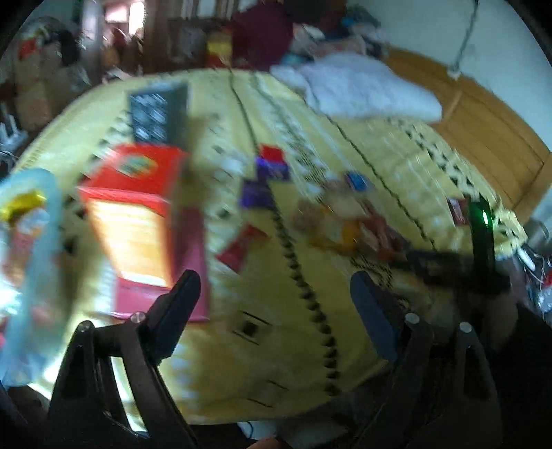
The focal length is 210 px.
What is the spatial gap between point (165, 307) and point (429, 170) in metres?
0.771

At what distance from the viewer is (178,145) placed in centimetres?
30.3

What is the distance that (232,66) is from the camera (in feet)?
4.164

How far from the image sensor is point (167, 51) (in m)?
1.250

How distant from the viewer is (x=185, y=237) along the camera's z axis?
0.910ft

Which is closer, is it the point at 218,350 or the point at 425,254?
the point at 218,350

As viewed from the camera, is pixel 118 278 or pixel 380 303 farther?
pixel 118 278

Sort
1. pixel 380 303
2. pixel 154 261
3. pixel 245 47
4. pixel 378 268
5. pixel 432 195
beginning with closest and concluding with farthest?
pixel 380 303 < pixel 154 261 < pixel 378 268 < pixel 432 195 < pixel 245 47

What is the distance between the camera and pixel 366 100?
717 mm

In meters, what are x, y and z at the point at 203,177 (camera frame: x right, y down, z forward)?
(-0.133, -0.081, 0.382)

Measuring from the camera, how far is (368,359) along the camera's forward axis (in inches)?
8.37

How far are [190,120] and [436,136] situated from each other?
37.75 inches

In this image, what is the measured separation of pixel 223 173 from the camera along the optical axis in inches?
15.77

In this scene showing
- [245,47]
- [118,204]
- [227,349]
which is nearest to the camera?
[118,204]

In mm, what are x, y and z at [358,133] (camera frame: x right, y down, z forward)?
(311, -314, 678)

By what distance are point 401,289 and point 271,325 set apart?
212mm

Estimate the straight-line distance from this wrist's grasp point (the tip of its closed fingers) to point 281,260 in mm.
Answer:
173

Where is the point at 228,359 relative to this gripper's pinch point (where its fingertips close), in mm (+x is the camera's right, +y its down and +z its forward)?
(-48, 115, 57)

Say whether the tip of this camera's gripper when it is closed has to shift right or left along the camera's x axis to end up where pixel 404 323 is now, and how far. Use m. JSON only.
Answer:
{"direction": "right", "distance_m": 0.053}

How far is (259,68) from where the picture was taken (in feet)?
4.296

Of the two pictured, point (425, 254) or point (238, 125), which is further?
point (238, 125)

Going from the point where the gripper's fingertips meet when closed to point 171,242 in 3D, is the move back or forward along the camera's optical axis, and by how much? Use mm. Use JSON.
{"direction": "forward", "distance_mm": 43}

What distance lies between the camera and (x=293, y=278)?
0.282 meters

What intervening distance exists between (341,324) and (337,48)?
154.1 cm

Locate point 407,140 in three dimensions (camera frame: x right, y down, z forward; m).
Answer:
(0.517, -0.303, 0.651)

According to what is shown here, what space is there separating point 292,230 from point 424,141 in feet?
2.315

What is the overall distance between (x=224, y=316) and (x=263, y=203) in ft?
0.673
